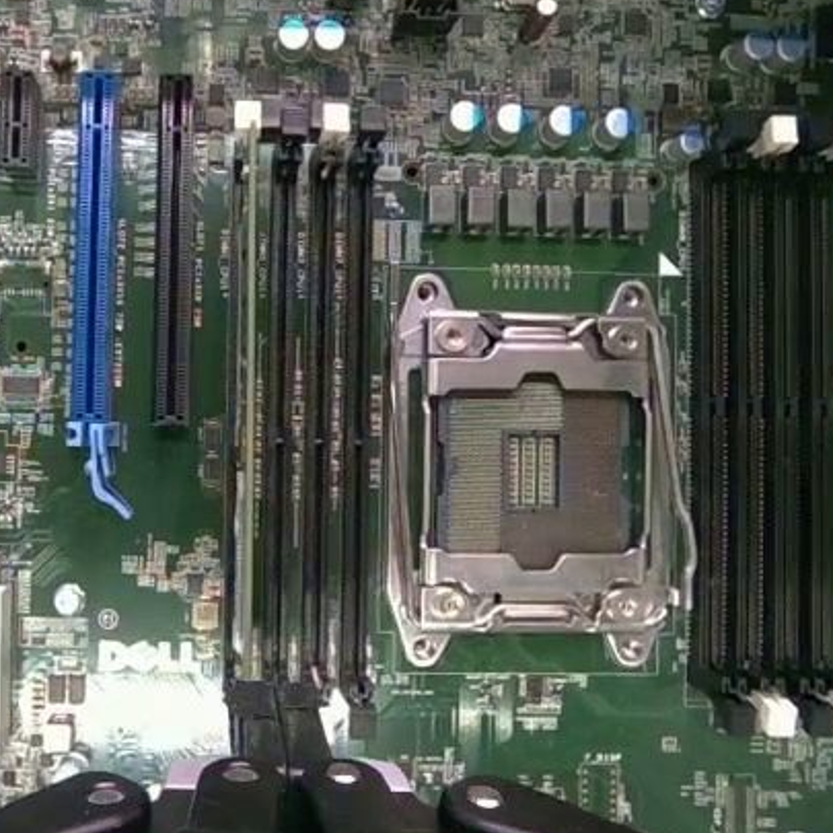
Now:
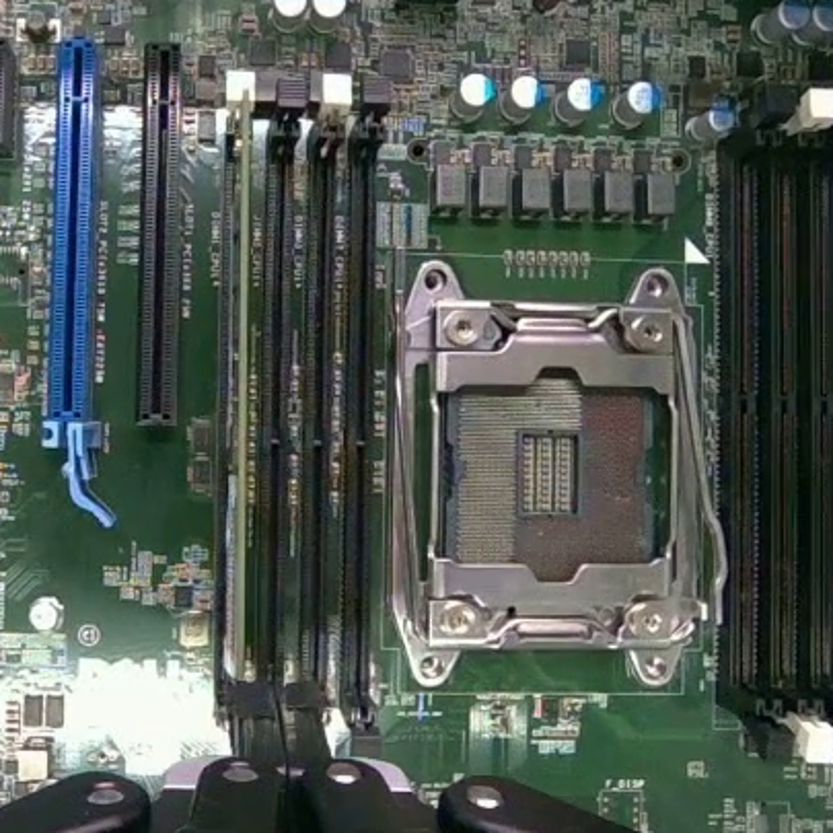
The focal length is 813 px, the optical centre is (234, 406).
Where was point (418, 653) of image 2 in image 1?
[411, 635]
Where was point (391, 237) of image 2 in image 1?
[387, 252]
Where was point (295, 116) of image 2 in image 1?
[298, 142]
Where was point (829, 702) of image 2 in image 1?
[790, 680]
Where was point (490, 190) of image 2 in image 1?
[478, 208]
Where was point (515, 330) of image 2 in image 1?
[501, 338]
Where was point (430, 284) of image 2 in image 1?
[423, 296]
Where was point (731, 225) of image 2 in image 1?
[701, 240]
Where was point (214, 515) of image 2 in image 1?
[224, 508]
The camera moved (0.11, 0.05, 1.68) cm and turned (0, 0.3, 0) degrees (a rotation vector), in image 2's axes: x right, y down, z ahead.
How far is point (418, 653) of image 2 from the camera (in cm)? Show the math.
Match in image 1: (411, 635)
Lens distortion: small
With the camera's turn undone = (411, 635) rotated by (0, -0.3, 0) degrees = (407, 635)
Disparity in y = 635 - 653 = -18 px
Pixels from centre = 635 - 406 = 229 px
Depth = (focal length * move down - pixels from centre * move ahead) / disparity = (813 * 0.05 - 229 * 1.68) / (-18) = (40.65 - 384.72) / (-18) = -344.07 / (-18) = 19.1 cm
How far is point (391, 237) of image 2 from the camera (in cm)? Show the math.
Match in image 1: (387, 252)
Lens distortion: small
With the camera's turn undone = (387, 252) rotated by (0, -0.3, 0) degrees = (383, 252)
Disparity in y = 252 - 237 = 15 px
Pixels from centre = 252 - 406 = -154 px
Depth = (focal length * move down - pixels from centre * move ahead) / disparity = (813 * 0.05 - (-154) * 1.68) / 15 = (40.65 - (-258.72)) / 15 = 299.37 / 15 = 20.0 cm
